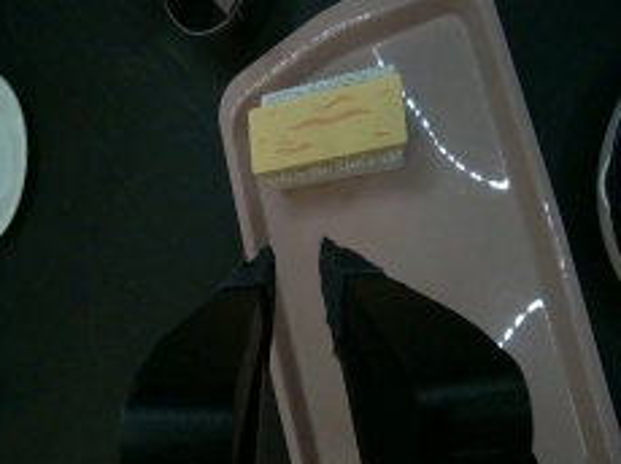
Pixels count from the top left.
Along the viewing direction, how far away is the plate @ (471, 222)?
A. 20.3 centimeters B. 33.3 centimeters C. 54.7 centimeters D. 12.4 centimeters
A

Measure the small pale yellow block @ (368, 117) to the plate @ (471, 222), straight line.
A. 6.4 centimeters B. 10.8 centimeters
A

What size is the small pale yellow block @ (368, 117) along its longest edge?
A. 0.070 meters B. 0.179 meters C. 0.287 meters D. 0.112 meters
A

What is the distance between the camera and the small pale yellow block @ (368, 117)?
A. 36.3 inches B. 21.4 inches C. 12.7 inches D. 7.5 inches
D

